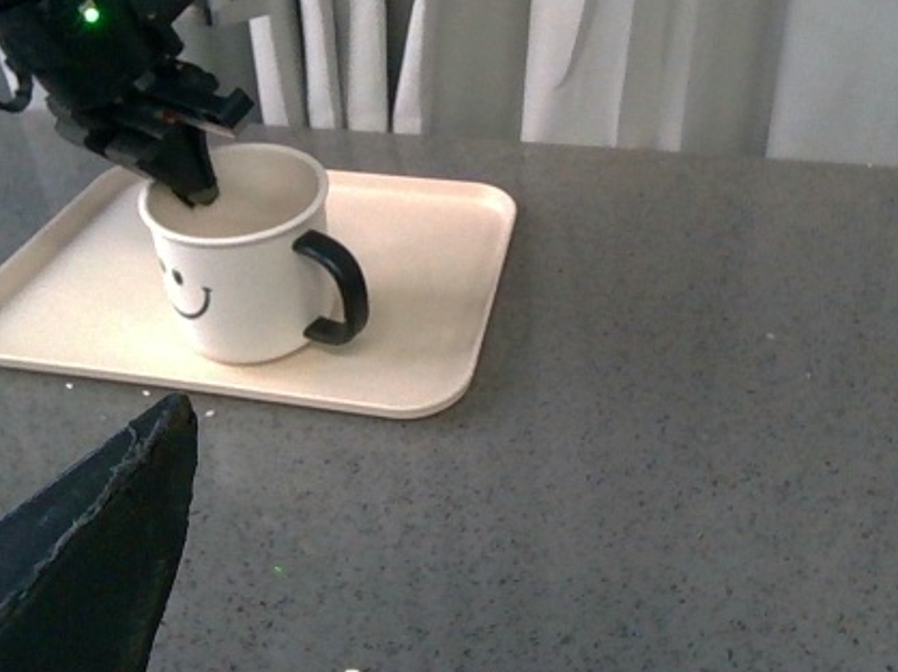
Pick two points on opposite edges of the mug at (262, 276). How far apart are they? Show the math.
True size ≈ 12.2 cm
Opposite edges: (216, 151), (290, 353)
Size in the image = sqrt((290 - 216)^2 + (353 - 151)^2) = 215 px
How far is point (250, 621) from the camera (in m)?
0.337
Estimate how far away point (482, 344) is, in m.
0.480
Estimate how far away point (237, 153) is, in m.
0.483
